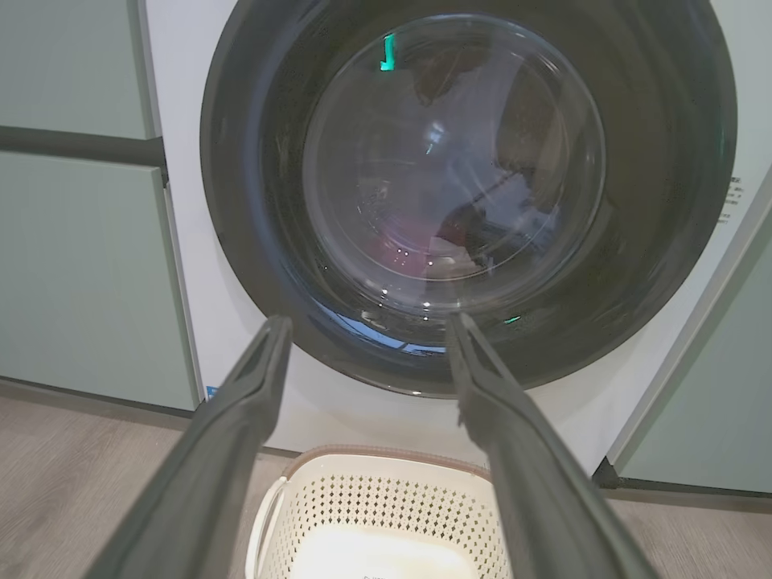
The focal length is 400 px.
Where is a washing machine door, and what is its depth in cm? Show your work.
Location: (671, 202)
Opposite edges: (207, 199), (724, 199)
Size in pixels = 724 − 207 = 517 px
Real size ≈ 48.3 cm
Distance = focal length × real size / size in pixels = 400 × 48.3 / 517 = 37.4 cm
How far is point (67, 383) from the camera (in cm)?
63.4
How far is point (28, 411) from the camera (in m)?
0.72
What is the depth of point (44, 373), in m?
0.63
